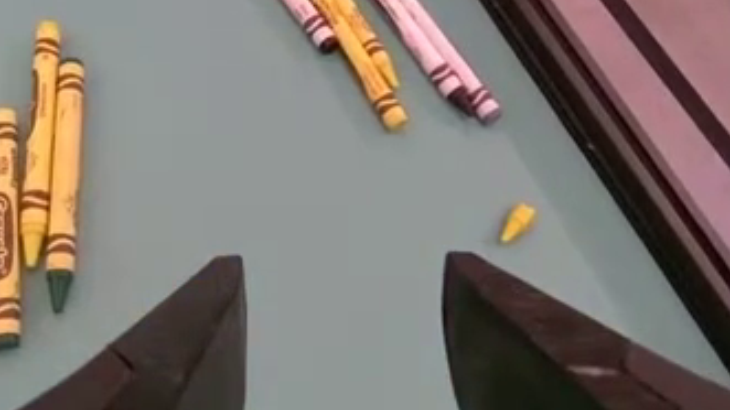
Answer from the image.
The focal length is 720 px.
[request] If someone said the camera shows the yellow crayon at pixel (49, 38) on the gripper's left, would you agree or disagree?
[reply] Agree
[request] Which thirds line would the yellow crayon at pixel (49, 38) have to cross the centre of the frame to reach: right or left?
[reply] Right
